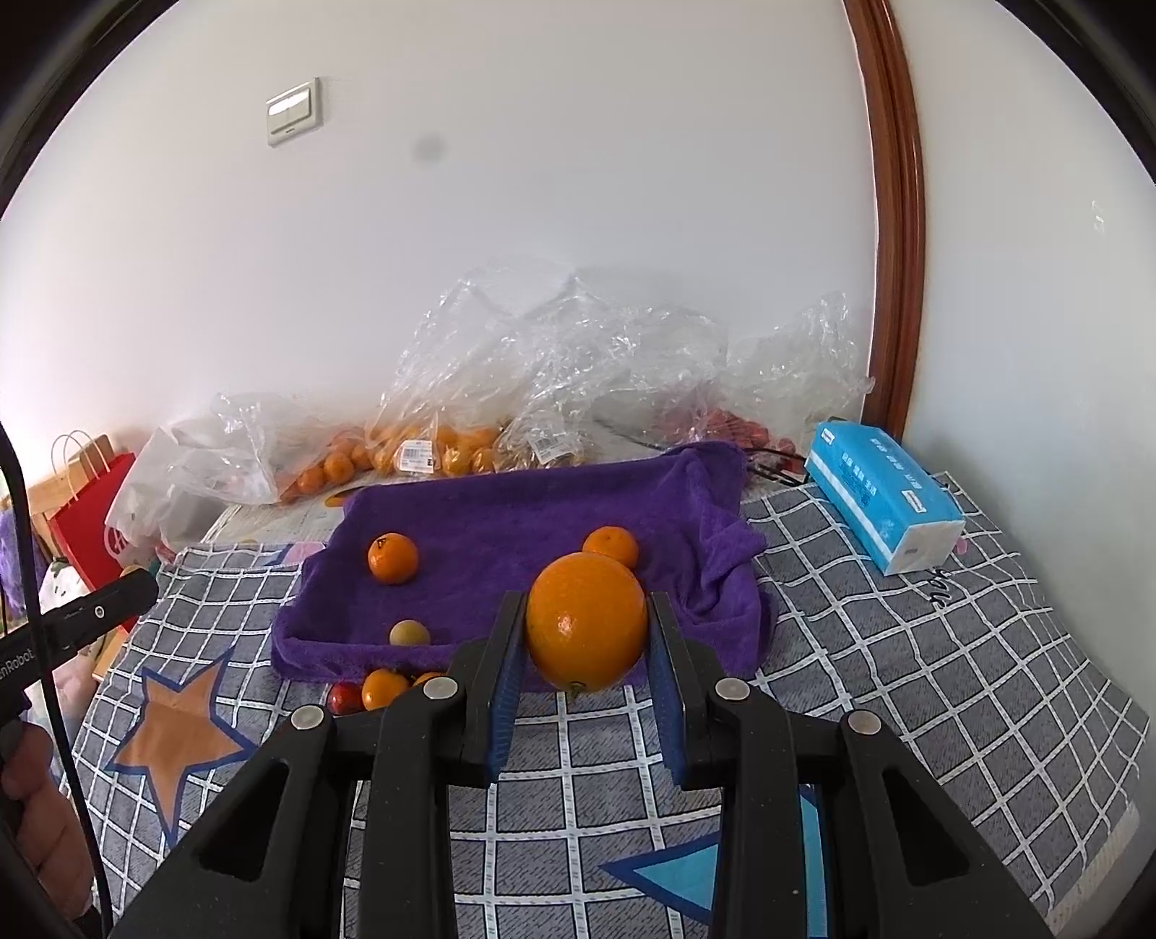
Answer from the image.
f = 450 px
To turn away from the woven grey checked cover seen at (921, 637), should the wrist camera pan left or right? Left
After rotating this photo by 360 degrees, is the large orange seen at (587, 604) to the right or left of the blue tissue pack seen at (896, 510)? Left
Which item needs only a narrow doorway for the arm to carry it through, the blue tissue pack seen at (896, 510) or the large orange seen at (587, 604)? The large orange
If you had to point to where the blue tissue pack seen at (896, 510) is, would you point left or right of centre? Right
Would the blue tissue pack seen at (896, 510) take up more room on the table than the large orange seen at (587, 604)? Yes
